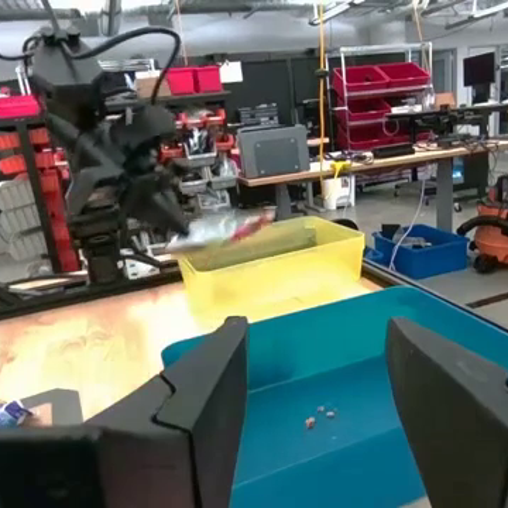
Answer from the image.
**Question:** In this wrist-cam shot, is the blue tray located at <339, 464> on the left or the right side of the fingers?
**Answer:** right

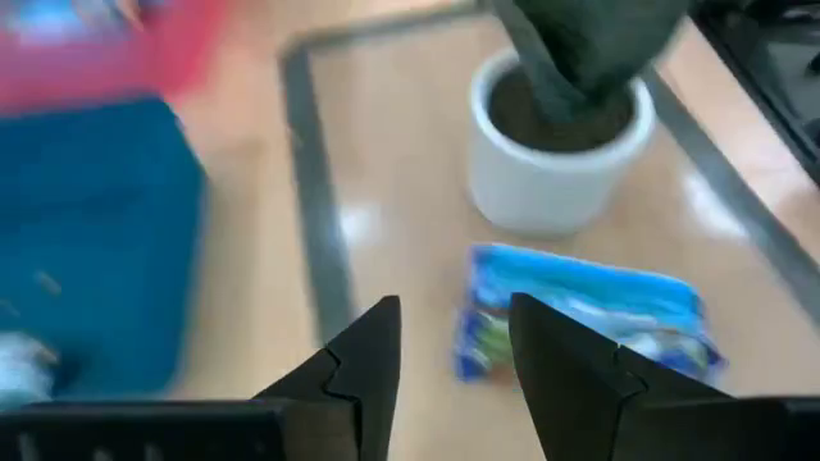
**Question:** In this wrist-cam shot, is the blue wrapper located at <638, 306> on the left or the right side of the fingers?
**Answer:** right

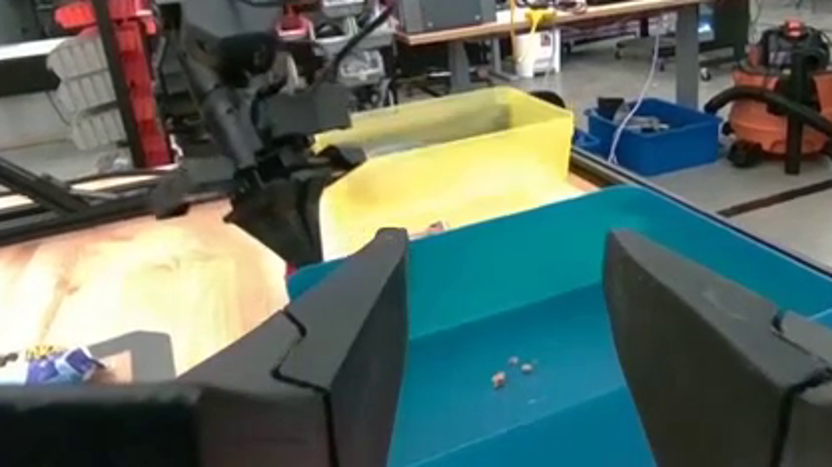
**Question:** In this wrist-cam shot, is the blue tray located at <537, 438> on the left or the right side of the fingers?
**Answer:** right

